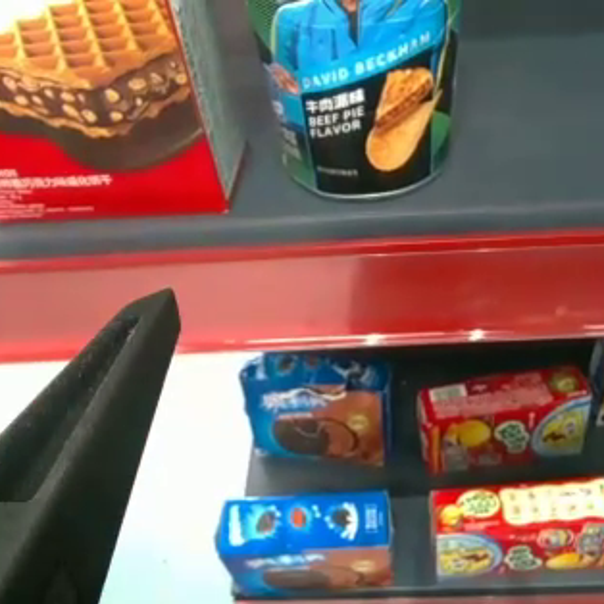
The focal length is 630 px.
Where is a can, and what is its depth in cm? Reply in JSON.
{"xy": [356, 54], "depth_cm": 18.9}
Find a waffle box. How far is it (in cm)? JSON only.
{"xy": [522, 528], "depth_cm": 46.4}
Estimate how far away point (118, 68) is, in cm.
18.8
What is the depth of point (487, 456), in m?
0.56
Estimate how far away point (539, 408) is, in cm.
53.0
